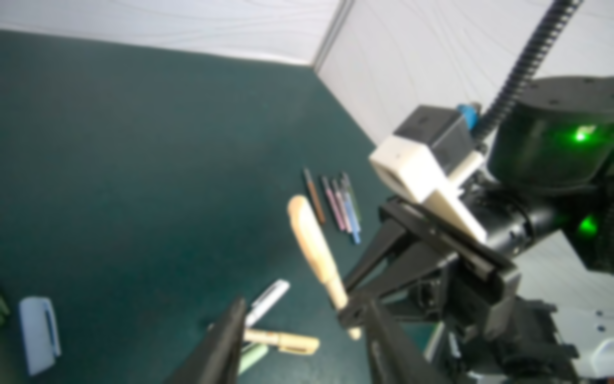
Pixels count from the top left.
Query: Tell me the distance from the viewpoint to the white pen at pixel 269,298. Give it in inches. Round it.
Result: 11 inches.
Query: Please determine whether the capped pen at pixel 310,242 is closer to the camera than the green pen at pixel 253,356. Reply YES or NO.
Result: YES.
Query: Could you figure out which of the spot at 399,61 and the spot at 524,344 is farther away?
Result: The spot at 399,61.
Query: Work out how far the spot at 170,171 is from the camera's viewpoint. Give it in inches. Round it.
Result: 13 inches.
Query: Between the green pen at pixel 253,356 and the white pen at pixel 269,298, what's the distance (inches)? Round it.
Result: 2 inches.
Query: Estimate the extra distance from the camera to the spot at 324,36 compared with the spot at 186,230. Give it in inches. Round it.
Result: 17 inches.
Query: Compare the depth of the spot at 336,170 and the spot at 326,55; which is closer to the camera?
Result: The spot at 336,170.
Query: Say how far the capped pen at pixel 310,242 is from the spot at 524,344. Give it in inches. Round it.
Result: 15 inches.
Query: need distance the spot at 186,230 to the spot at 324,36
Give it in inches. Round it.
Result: 28 inches.
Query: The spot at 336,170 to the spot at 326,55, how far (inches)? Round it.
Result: 19 inches.
